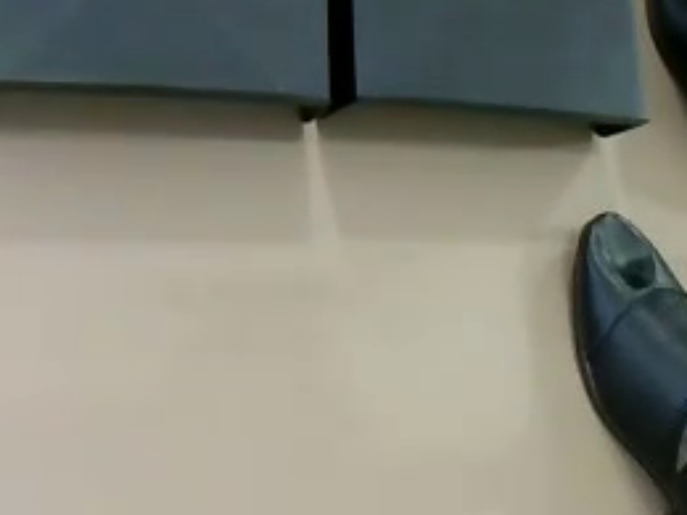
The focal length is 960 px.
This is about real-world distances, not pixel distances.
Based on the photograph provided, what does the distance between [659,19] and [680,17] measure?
23 millimetres

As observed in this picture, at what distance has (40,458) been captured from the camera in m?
0.48

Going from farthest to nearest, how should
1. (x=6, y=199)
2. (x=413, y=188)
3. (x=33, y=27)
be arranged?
1. (x=413, y=188)
2. (x=6, y=199)
3. (x=33, y=27)

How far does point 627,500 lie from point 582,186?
0.23m

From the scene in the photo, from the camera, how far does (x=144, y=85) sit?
50.6cm

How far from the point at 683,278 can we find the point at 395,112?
0.802 feet

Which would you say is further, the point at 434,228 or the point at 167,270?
the point at 434,228

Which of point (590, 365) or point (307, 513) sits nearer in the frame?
point (307, 513)

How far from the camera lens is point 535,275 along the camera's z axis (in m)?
0.63

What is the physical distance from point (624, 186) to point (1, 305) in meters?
0.44

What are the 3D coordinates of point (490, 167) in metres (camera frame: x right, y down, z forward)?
(0.099, -0.062, 0.646)

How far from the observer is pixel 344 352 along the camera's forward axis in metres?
0.56

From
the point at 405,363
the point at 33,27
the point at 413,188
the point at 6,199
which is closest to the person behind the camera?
the point at 33,27

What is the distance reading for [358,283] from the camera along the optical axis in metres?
0.58

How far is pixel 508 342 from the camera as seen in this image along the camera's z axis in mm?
602

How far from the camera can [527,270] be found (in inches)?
24.67

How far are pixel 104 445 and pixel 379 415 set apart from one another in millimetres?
160

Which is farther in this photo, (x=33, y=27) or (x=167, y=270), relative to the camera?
(x=167, y=270)

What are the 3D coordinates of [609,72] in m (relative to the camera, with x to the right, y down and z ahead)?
(0.177, -0.127, 0.624)

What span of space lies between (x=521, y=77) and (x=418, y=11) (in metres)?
0.08

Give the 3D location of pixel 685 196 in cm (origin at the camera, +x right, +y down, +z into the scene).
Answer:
(26.1, -4.9, 70.2)

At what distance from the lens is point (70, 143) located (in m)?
0.55

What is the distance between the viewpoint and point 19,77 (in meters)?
0.48
